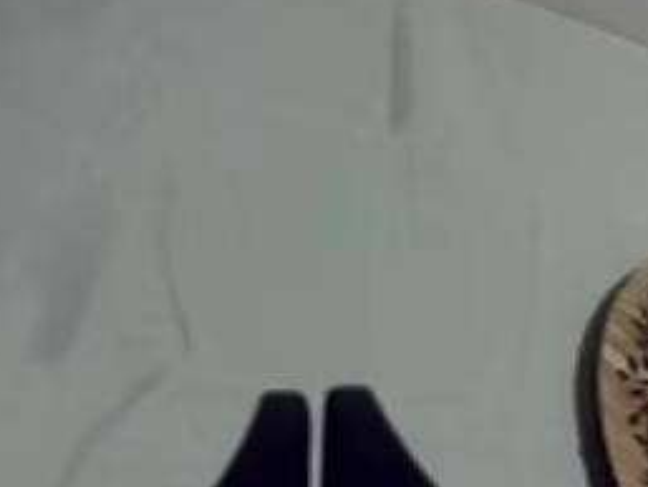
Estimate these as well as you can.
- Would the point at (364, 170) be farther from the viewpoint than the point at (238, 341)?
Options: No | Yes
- Yes
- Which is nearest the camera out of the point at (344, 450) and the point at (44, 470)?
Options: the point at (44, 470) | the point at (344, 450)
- the point at (344, 450)
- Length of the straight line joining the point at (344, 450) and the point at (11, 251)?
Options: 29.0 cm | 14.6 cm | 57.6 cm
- 29.0 cm
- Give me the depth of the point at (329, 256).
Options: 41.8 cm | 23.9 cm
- 41.8 cm
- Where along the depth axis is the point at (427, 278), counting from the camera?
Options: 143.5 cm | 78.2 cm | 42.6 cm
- 42.6 cm
